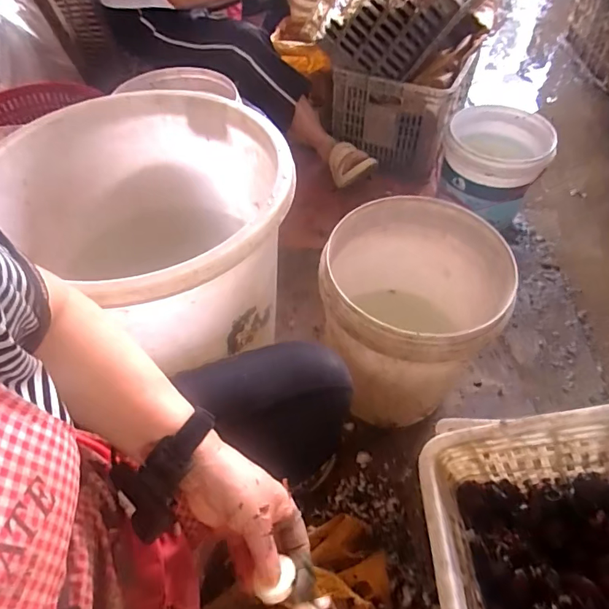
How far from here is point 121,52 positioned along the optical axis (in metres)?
1.433

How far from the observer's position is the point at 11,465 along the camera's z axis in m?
0.245

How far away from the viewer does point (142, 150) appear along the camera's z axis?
0.861 m

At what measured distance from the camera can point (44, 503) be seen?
0.259 meters

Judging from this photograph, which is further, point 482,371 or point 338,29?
point 338,29

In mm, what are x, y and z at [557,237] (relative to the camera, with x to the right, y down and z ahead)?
(735, -195, 1334)

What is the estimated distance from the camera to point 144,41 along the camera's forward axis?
1.353 meters

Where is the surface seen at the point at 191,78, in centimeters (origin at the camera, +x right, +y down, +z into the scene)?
(-26.4, -52.6, 107.2)

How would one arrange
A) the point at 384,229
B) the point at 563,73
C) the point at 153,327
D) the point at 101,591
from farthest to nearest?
the point at 563,73, the point at 384,229, the point at 153,327, the point at 101,591

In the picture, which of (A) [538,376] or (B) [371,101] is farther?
(B) [371,101]

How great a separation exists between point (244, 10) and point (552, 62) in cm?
137.3

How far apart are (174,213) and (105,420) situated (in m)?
0.638

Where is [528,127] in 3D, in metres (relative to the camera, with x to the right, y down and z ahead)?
(0.574, -0.454, 1.179)

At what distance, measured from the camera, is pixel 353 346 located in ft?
2.444

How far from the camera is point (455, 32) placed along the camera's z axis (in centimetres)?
139.0

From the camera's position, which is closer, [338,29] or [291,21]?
[338,29]

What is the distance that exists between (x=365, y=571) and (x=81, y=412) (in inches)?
18.97

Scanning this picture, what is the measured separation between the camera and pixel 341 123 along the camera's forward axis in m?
1.428

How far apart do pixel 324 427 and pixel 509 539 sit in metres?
0.254

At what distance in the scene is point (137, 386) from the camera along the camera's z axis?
38.5 cm

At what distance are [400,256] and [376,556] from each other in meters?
0.534

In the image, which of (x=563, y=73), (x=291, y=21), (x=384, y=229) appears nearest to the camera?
(x=384, y=229)

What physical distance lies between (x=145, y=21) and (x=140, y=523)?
4.484ft
